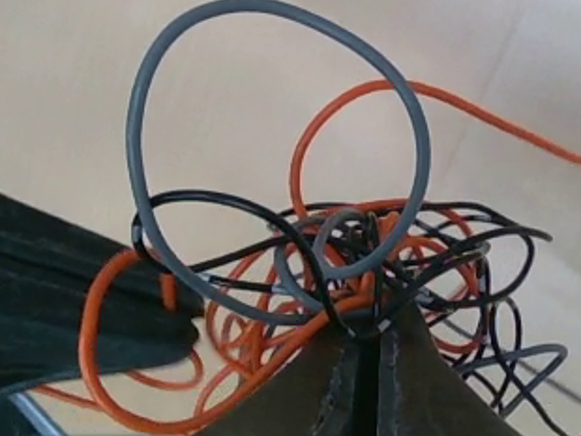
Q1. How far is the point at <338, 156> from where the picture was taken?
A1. 0.321 m

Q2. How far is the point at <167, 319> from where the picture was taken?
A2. 0.138 m

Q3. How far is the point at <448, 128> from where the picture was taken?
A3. 0.287 m

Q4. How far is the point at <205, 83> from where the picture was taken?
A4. 0.366 m

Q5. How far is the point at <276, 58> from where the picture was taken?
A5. 0.337 m

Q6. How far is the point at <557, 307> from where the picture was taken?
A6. 0.265 m

